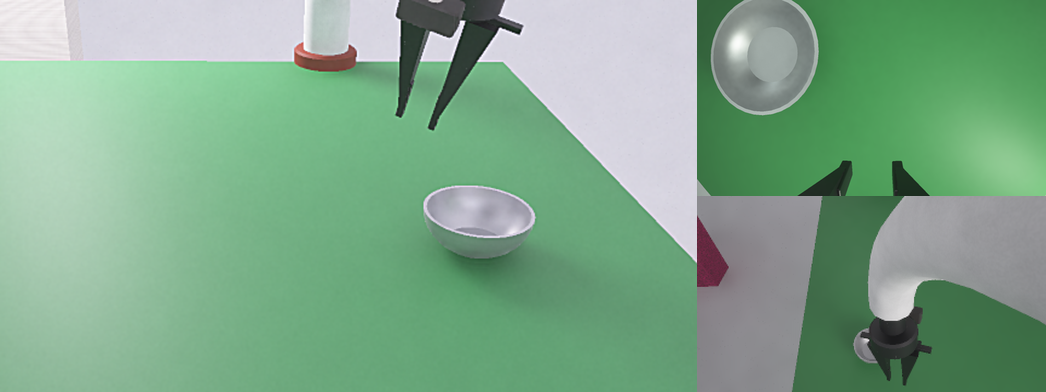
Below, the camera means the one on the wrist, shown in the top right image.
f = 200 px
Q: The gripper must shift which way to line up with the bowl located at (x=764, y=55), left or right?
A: Left, that's it.
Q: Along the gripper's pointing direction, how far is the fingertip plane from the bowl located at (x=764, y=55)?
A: 1.6 in forward.
